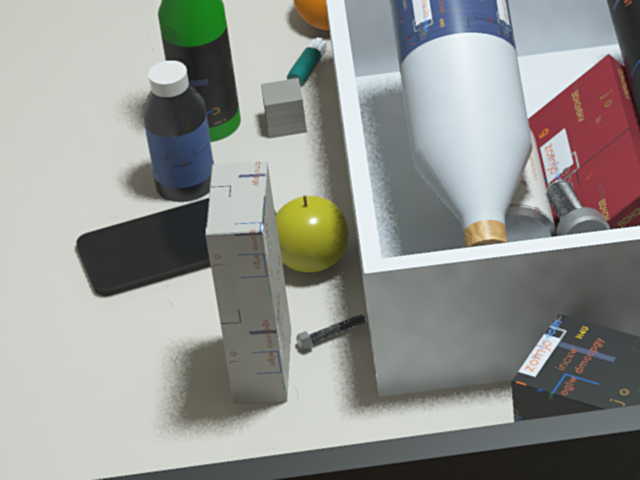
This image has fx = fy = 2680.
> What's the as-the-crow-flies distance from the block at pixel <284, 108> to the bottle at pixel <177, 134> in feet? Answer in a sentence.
The distance from the block at pixel <284, 108> to the bottle at pixel <177, 134> is 0.4 ft.
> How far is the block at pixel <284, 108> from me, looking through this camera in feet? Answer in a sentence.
The scene depth at the block at pixel <284, 108> is 7.2 ft.
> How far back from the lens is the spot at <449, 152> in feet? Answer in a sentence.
Along the camera's viewing axis, the spot at <449, 152> is 6.3 ft out.
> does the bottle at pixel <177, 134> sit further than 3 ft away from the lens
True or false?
true
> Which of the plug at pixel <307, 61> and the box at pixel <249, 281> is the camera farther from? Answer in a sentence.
Of the plug at pixel <307, 61> and the box at pixel <249, 281>, the one sitting further away is the plug.
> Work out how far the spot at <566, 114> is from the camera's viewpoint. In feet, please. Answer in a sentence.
As far as I can tell, the spot at <566, 114> is 6.9 ft from the camera.
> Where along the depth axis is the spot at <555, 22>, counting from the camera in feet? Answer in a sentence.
Looking through the camera, the spot at <555, 22> is about 7.3 ft away.
